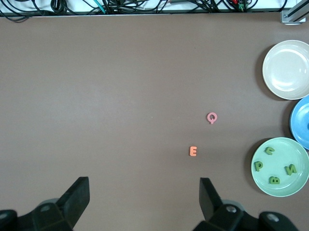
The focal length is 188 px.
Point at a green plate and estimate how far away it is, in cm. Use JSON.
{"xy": [296, 155], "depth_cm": 62.9}
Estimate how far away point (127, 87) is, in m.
0.630
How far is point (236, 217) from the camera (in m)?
0.097
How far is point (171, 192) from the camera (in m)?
0.635
